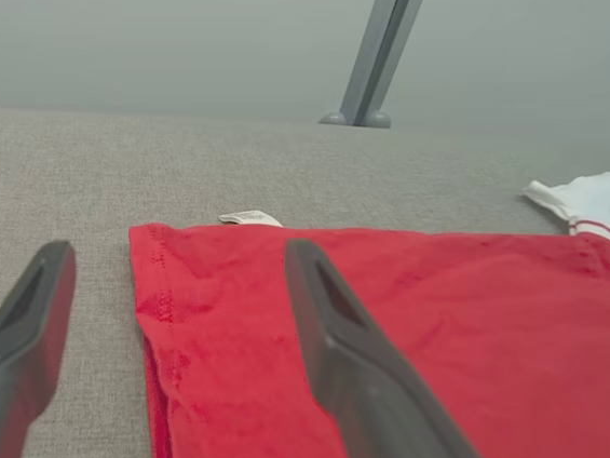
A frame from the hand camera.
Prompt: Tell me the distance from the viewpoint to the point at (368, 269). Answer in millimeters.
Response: It's 285 mm away.

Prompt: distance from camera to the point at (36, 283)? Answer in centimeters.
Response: Approximately 8.4 cm.

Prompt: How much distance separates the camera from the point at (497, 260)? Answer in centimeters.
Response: The depth is 32.9 cm.

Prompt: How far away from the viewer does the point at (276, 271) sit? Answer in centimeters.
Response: Depth: 26.9 cm.

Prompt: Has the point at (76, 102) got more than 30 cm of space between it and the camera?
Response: yes

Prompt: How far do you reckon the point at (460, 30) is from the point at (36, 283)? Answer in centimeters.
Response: 77.3 cm

